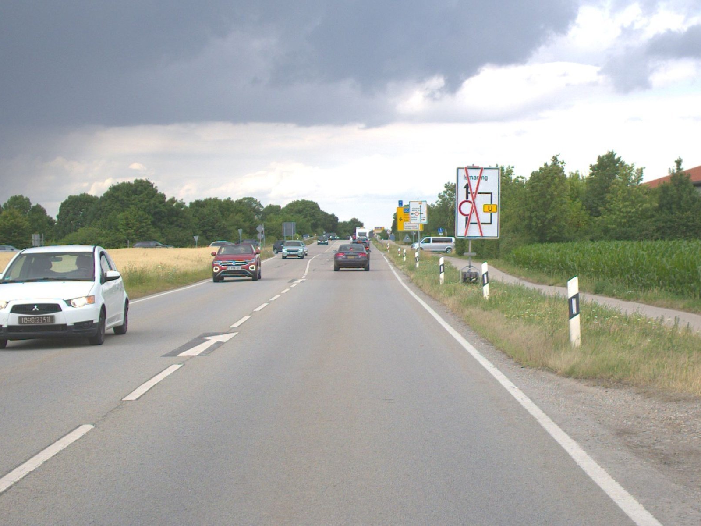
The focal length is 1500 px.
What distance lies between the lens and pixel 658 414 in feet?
42.0

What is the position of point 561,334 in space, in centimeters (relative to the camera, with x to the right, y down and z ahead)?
(274, 92, 1948)

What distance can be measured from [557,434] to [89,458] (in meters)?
3.65

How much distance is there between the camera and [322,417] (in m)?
12.8

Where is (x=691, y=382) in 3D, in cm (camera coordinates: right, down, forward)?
(319, 111, 1401)

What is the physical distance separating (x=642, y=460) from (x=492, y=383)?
17.7ft

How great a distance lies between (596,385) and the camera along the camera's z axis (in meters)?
15.1

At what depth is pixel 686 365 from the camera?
15089 millimetres

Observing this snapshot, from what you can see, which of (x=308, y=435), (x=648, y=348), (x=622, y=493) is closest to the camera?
(x=622, y=493)

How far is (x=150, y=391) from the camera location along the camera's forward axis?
48.9ft

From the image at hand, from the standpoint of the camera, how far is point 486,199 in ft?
139

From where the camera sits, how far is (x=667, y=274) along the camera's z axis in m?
46.2

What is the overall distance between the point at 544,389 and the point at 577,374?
2.97 feet

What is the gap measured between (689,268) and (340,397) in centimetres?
2978

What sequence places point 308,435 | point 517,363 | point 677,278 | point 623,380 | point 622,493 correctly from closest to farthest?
point 622,493, point 308,435, point 623,380, point 517,363, point 677,278

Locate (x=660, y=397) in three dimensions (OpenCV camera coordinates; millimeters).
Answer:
(2826, 1217, 13661)

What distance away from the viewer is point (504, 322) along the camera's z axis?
949 inches

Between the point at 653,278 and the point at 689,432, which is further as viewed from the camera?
the point at 653,278

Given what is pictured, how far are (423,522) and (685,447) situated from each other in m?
3.62

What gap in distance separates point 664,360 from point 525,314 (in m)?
8.90

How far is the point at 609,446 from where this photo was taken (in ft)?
36.2

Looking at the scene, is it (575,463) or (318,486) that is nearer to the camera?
(318,486)

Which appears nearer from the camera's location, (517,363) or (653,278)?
(517,363)
